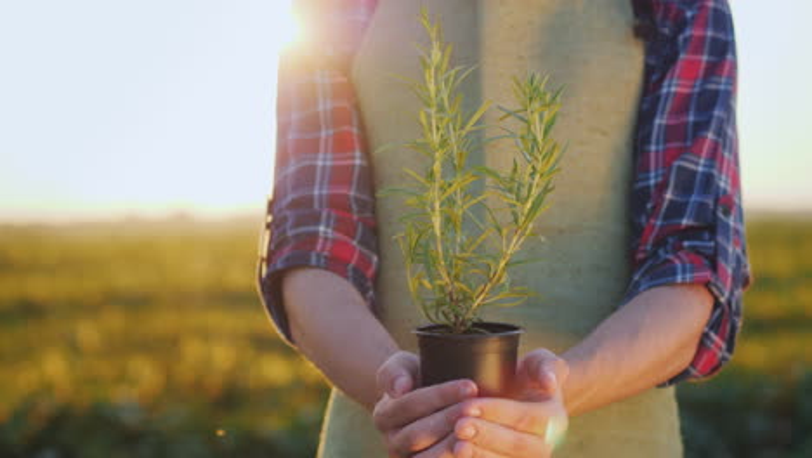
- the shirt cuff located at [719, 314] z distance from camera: 1.3 m
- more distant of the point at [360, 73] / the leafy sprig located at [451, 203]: the point at [360, 73]
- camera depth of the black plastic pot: 1.0 m
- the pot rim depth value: 1.0 m
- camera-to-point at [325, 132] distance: 1.5 m
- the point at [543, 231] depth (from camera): 1.4 m
